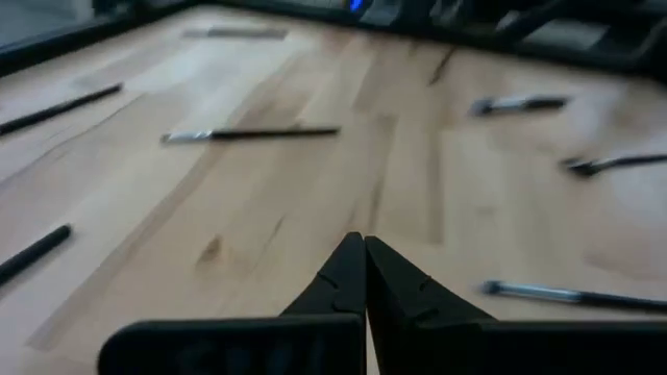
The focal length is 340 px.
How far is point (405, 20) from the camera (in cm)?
53.3
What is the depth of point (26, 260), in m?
0.165
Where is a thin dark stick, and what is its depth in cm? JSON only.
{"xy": [35, 118], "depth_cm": 26.0}
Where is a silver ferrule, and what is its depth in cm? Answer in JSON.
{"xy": [517, 290], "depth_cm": 18.2}
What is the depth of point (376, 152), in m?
0.278
